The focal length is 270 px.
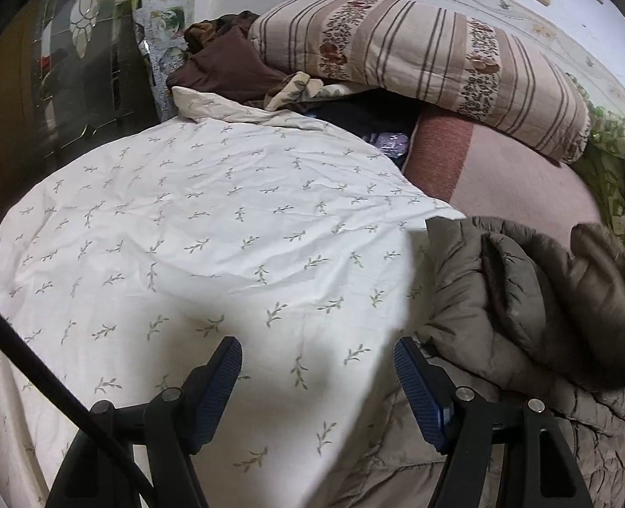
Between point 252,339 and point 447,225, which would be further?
point 447,225

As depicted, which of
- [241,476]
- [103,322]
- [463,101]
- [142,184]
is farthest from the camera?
[463,101]

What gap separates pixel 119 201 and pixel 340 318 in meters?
0.326

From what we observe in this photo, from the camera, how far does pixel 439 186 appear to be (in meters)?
0.458

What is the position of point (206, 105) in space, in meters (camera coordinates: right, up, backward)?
(-0.212, 0.299, -0.438)

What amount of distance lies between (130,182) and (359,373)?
398mm

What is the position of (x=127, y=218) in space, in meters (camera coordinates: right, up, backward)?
(-0.232, 0.049, -0.272)

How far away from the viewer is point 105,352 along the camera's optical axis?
6.25 inches

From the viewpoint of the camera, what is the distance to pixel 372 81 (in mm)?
440

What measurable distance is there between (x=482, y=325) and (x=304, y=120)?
48.2cm

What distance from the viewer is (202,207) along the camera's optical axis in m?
0.311

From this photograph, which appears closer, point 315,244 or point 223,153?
point 315,244

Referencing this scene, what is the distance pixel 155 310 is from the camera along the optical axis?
7.88 inches

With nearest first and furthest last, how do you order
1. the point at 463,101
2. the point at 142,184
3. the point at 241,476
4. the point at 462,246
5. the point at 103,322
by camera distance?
the point at 241,476
the point at 103,322
the point at 462,246
the point at 142,184
the point at 463,101

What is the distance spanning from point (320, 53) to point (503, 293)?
527mm

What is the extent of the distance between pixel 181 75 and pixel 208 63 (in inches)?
3.75

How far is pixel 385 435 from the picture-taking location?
0.443 feet

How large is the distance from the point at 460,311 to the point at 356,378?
0.106 meters

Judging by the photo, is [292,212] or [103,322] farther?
[292,212]

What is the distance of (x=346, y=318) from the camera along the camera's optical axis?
0.232m

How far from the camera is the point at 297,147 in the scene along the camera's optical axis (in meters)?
0.438

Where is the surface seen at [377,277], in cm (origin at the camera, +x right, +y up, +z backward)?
(7.0, -2.5, -28.0)

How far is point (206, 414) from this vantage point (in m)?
0.064
